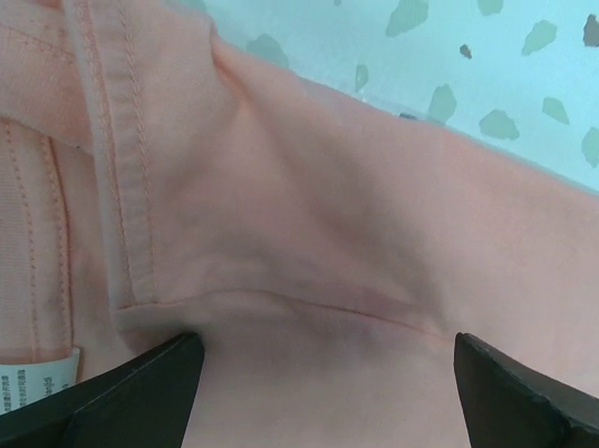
Prompt: What's the depth to the label located at column 25, row 385 (mm)? Digits only.
Response: 130

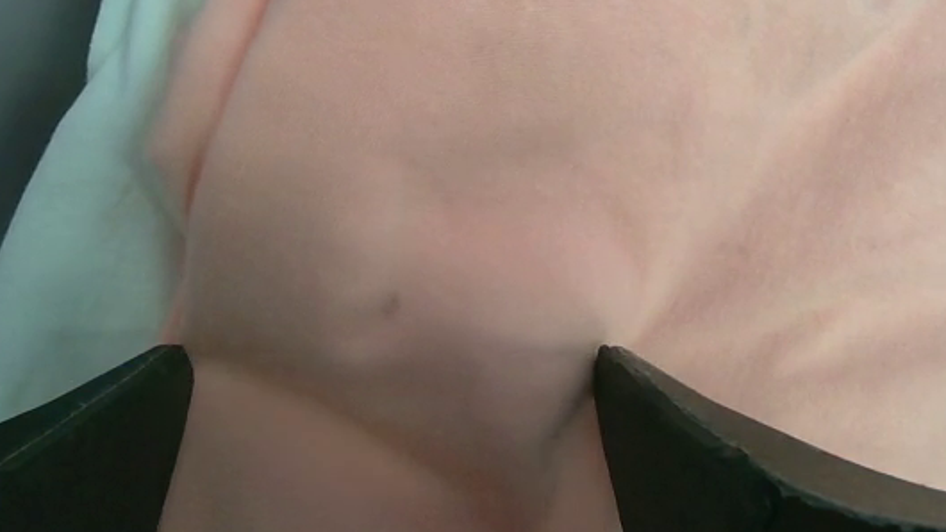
Prompt: What's the depth to the cream shirt located at column 77, row 240 (mm)? Digits only.
Response: 128

